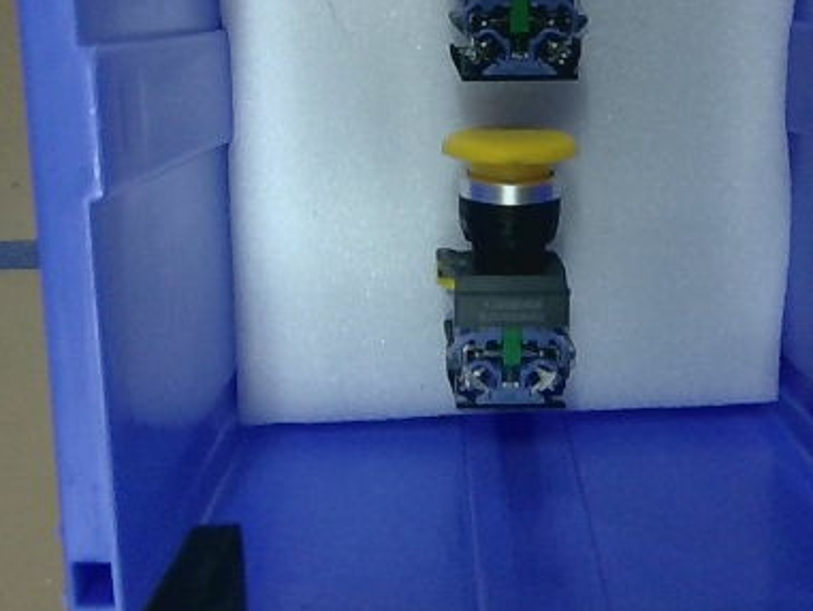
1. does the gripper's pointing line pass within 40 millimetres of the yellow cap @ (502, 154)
nope
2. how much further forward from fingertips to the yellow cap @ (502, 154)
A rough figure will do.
around 11 centimetres
